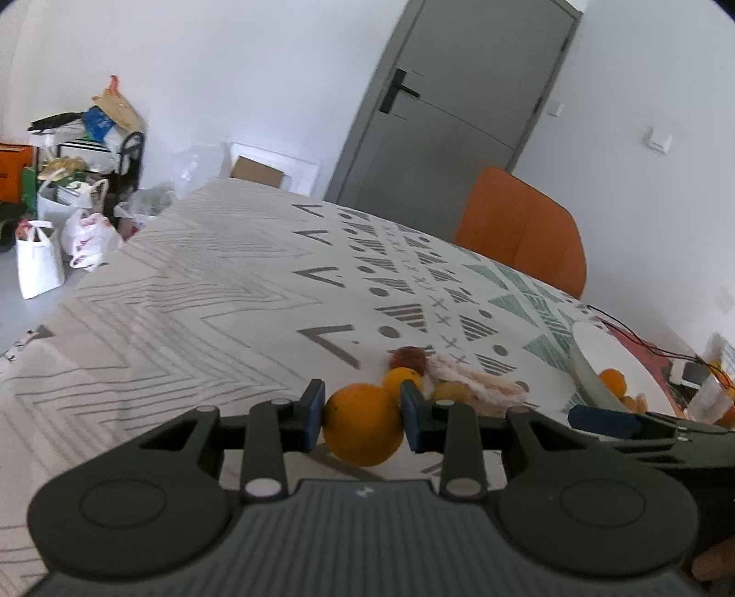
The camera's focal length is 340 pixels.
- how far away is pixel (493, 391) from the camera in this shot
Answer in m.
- 0.23 metres
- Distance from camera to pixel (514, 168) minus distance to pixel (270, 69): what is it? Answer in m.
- 0.41 metres
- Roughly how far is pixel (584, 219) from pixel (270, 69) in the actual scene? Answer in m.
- 1.53 metres
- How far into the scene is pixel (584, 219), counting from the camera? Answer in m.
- 1.16 metres
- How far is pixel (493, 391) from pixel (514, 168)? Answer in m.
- 1.81 metres
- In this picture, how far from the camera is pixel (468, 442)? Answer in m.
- 0.08 metres
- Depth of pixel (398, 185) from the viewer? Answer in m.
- 1.67 metres
